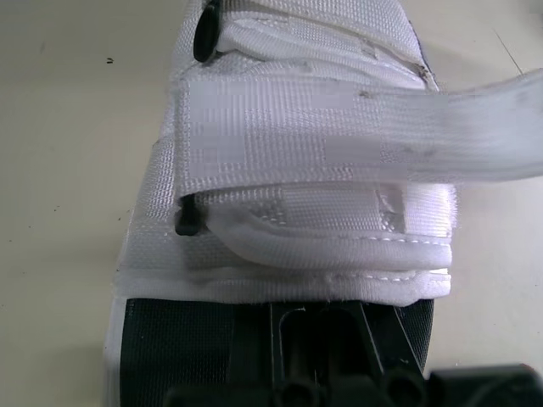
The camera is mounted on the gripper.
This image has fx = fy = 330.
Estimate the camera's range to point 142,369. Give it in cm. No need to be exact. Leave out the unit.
9
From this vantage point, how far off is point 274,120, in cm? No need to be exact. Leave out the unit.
6
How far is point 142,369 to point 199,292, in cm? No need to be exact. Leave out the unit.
3
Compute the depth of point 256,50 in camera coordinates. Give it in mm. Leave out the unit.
76
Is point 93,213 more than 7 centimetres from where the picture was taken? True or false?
true
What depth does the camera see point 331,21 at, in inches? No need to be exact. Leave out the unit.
3
